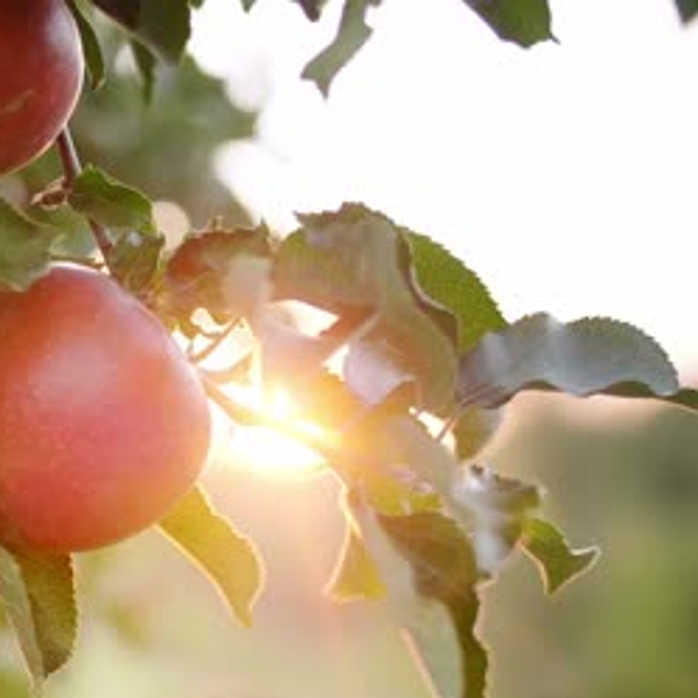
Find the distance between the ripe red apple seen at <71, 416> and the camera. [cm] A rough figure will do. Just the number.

72

